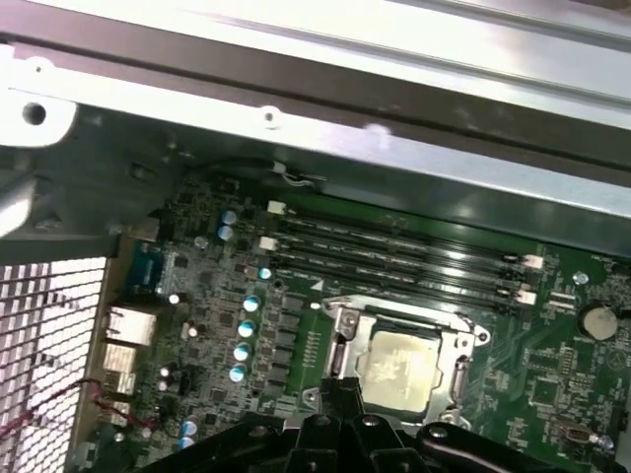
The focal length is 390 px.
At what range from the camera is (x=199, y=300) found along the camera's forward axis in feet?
0.77

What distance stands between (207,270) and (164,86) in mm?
162

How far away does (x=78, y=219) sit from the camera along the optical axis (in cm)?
13.7

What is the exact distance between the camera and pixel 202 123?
0.274 feet

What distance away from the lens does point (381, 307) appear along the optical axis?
233 mm

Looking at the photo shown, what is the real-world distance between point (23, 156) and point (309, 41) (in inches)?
7.98

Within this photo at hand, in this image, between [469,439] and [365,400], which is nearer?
[469,439]

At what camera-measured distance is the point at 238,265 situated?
0.767 feet

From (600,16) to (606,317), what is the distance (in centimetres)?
19.6

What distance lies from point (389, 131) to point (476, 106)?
0.062 ft

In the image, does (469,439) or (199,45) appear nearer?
(199,45)

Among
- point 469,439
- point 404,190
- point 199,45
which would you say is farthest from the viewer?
point 404,190

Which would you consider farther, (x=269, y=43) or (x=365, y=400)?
(x=269, y=43)

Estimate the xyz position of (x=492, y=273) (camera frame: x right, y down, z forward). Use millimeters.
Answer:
(107, 19, 233)

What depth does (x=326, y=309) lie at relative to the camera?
0.23 metres

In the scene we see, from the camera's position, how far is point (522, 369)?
23.7 cm

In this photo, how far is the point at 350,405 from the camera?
132 mm

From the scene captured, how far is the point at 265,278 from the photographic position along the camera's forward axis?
22.7 centimetres

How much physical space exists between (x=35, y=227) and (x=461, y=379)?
0.732 feet

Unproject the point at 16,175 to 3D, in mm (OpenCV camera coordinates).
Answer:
(-74, -16, 95)

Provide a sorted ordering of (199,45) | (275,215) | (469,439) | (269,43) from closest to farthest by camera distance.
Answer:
(199,45)
(469,439)
(275,215)
(269,43)

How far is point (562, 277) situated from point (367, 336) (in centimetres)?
12.6

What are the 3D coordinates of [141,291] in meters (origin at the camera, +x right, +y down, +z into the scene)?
(-0.101, 0.029, 0.227)
